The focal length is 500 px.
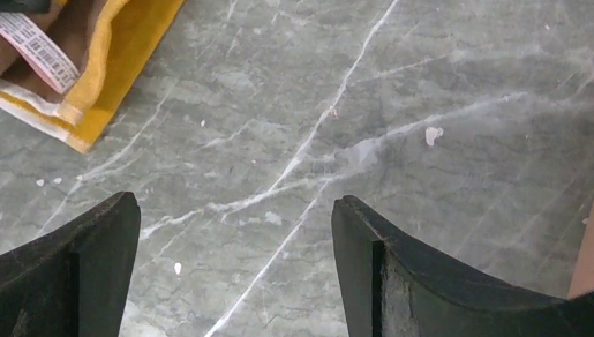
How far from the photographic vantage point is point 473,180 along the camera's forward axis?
9.48 inches

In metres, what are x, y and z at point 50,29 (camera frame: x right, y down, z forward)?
(-0.130, -0.073, 0.249)

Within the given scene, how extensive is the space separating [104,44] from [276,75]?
8.8 cm

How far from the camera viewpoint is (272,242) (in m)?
0.246

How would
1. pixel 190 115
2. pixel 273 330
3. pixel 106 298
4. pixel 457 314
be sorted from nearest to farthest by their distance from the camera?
pixel 457 314, pixel 106 298, pixel 273 330, pixel 190 115

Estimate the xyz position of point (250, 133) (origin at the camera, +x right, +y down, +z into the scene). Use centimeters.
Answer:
(-2.4, -1.8, 25.7)

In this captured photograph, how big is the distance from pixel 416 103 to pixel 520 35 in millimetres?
60

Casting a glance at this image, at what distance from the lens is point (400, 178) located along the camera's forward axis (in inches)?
9.62

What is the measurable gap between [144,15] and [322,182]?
0.427 feet

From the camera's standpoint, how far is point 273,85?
10.20 inches

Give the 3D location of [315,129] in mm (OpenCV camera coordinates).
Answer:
(9, -20, 253)

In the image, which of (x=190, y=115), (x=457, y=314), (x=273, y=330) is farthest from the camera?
(x=190, y=115)

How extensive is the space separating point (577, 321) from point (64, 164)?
0.269 meters

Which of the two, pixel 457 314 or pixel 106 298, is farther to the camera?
pixel 106 298

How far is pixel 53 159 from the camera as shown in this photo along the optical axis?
26.7cm

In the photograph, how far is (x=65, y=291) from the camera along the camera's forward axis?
0.089 metres

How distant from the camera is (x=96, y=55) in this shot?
237 mm

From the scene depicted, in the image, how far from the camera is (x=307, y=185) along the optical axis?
249 mm

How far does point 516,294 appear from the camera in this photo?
75 millimetres

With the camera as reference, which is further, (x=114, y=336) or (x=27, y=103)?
(x=27, y=103)

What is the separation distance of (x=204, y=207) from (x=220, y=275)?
0.035 metres

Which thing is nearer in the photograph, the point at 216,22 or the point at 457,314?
the point at 457,314

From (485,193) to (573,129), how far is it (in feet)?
0.163
